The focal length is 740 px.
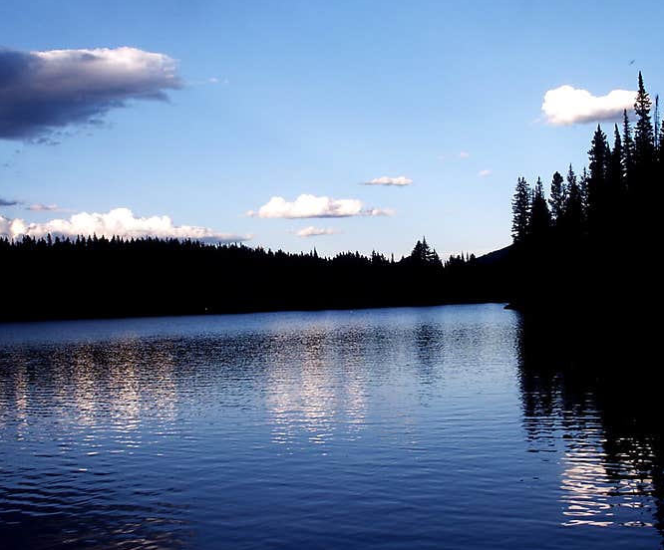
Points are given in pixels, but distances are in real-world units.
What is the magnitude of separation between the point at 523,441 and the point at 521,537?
1350 centimetres

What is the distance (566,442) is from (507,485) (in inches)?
329

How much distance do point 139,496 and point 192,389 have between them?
31722 mm

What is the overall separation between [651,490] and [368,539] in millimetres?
10302

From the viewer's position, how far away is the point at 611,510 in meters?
21.6

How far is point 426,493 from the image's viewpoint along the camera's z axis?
78.7ft

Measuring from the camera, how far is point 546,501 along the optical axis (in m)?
22.6

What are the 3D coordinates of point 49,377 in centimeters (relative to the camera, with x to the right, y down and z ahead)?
(-2675, 972, 6995)

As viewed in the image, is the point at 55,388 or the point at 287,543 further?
the point at 55,388

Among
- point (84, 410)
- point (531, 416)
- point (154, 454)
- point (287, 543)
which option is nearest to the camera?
point (287, 543)

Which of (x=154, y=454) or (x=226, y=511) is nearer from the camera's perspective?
(x=226, y=511)

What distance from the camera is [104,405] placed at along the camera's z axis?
4998 cm

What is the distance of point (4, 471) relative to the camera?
1193 inches

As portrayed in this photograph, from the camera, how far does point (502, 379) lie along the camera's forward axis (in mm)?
55491

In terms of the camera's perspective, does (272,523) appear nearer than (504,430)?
Yes

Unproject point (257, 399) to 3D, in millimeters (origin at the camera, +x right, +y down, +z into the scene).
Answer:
(-4994, 8379, 49774)

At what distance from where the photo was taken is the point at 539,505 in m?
22.2

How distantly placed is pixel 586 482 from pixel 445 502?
560 cm

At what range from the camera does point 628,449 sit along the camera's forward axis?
3013 centimetres

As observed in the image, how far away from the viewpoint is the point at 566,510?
70.9 ft

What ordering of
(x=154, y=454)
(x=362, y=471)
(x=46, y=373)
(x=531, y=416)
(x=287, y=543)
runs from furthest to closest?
(x=46, y=373)
(x=531, y=416)
(x=154, y=454)
(x=362, y=471)
(x=287, y=543)

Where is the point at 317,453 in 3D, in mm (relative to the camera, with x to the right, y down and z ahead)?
(-614, 7615, 31376)

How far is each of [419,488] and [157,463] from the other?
11922 mm
